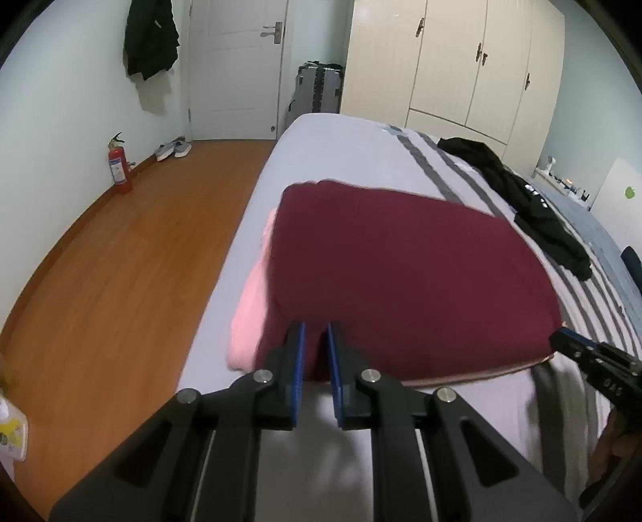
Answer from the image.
**Question:** Which one's further back, the spot at pixel (118, 225) or the spot at pixel (120, 290)?
**Answer:** The spot at pixel (118, 225).

**Question:** Tell me by how much the spot at pixel (500, 255) is farther from the camera than the spot at pixel (441, 378). Round it.
**Answer:** 0.07 m.

**Question:** Give the depth of the spot at pixel (502, 308) relative to the camera. Round it.
**Answer:** 0.14 m.

**Question:** What's the range from the camera to the spot at pixel (421, 299)? Round it.
**Answer:** 0.14 m.

**Question:** Give an estimate of the distance between the spot at pixel (500, 255) and the spot at pixel (120, 290). Round it.
**Answer:** 1.05 m.

**Question:** What distance separates the spot at pixel (434, 127) from the camera? Round it.
**Answer:** 1.20 m.

